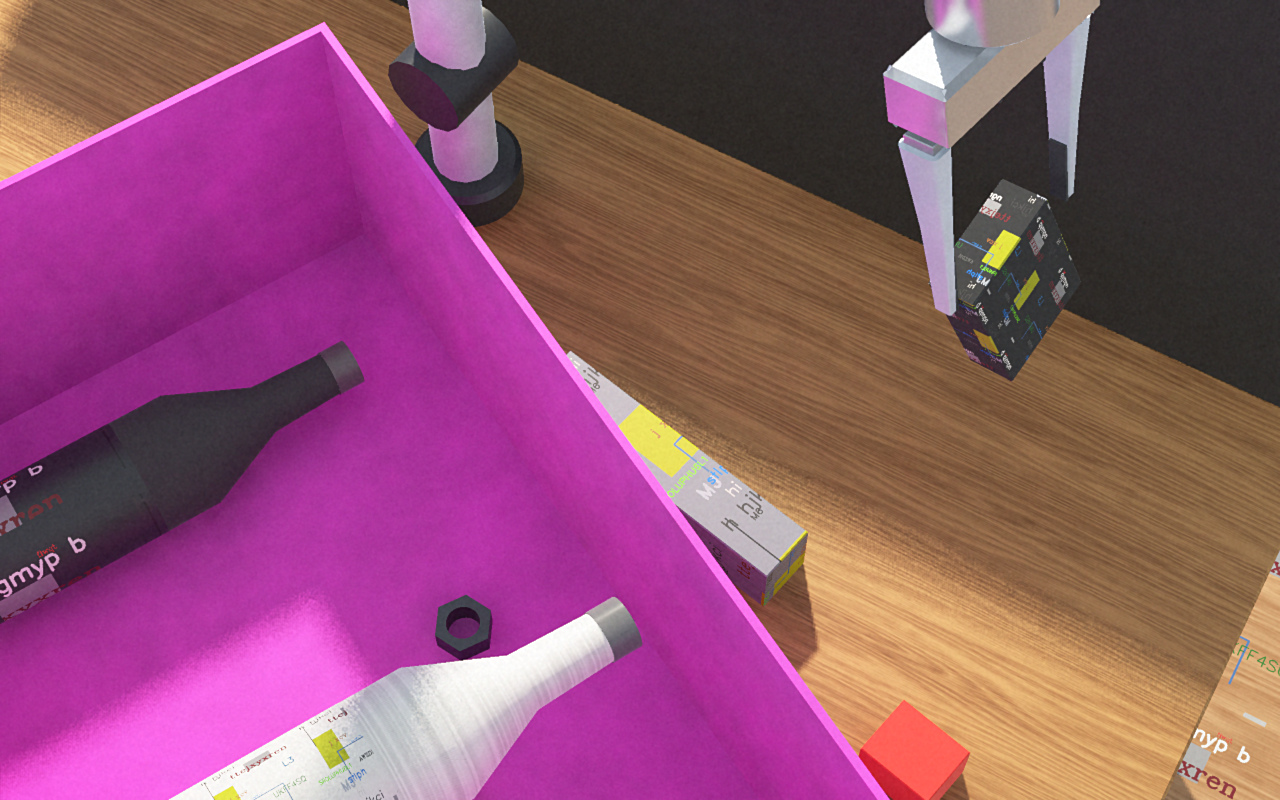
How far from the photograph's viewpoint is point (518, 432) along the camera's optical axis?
4.339 feet

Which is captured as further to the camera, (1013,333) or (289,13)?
(289,13)

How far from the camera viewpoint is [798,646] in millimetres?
1294

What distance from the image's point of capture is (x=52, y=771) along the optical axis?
49.43 inches

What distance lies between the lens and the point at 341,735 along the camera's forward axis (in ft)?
3.40

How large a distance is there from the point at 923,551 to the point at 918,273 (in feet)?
0.67

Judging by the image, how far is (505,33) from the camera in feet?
4.36

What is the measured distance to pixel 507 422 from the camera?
1.34 m

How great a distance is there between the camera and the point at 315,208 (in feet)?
4.53

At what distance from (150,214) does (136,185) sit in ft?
0.11

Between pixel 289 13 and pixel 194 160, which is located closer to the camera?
pixel 194 160

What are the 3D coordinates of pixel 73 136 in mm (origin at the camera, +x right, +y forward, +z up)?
(-395, 1480, 184)

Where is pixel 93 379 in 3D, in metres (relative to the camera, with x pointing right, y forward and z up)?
(-0.357, 1.383, 0.013)

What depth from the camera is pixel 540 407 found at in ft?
4.05

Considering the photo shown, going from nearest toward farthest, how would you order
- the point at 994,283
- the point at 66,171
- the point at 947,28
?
the point at 947,28 → the point at 994,283 → the point at 66,171

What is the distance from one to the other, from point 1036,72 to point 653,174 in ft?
0.88

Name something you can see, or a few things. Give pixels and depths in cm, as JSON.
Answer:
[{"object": "block", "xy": [913, 756], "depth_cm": 122.3}, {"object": "bottle", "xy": [426, 723], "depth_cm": 103.9}]

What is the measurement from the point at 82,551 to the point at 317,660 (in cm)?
15.4
